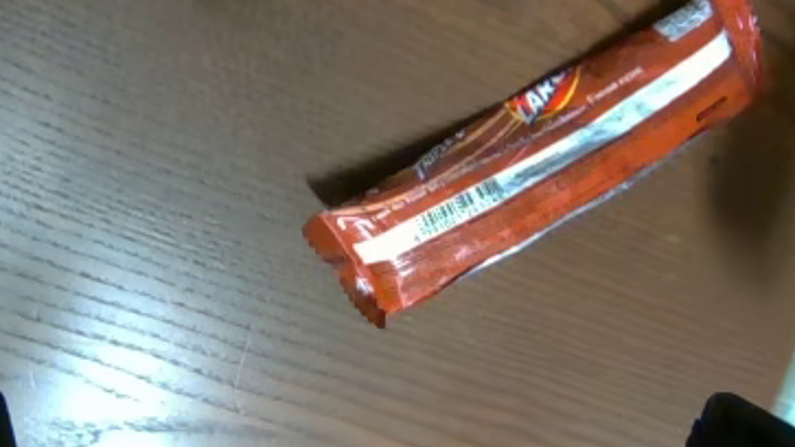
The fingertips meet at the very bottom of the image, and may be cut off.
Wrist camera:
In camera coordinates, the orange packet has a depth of 24.5 cm.
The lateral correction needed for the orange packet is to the right.
